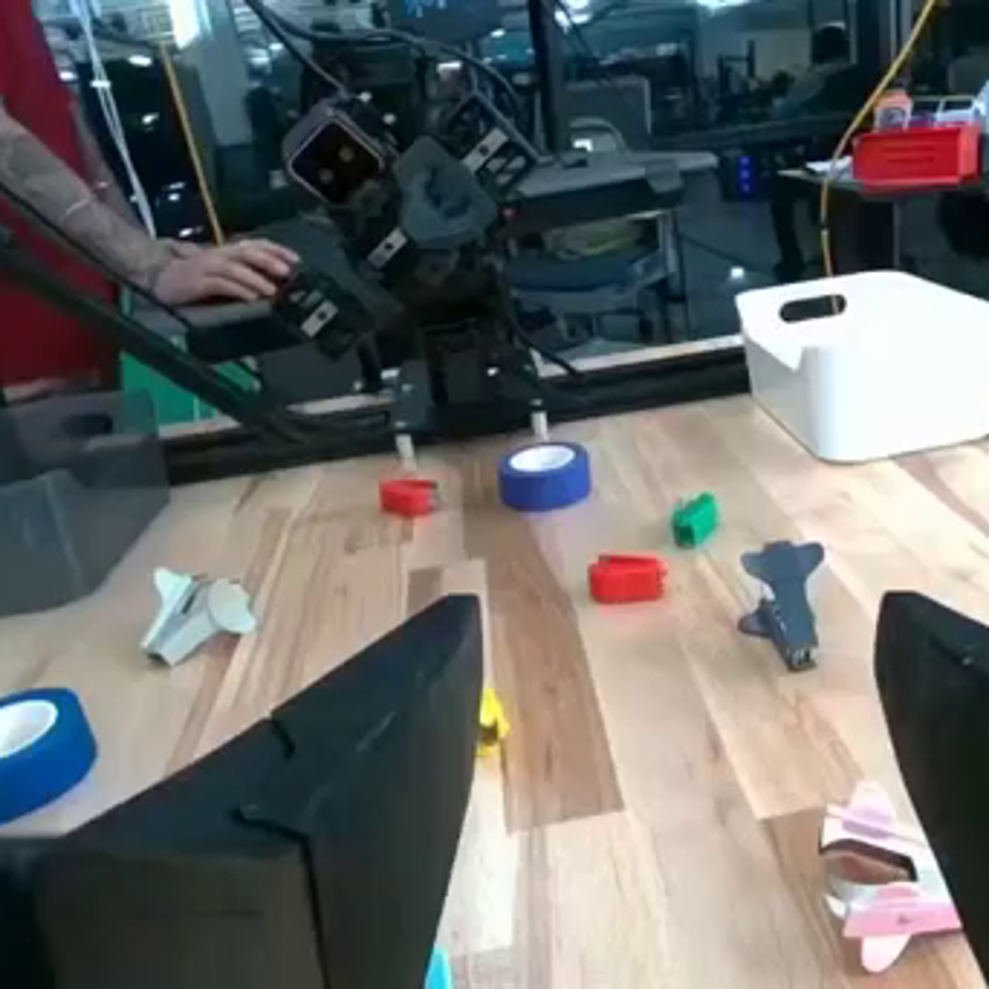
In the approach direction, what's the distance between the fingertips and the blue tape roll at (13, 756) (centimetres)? 21.3 cm
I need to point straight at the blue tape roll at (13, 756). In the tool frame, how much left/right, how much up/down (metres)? left 0.250 m, then down 0.185 m
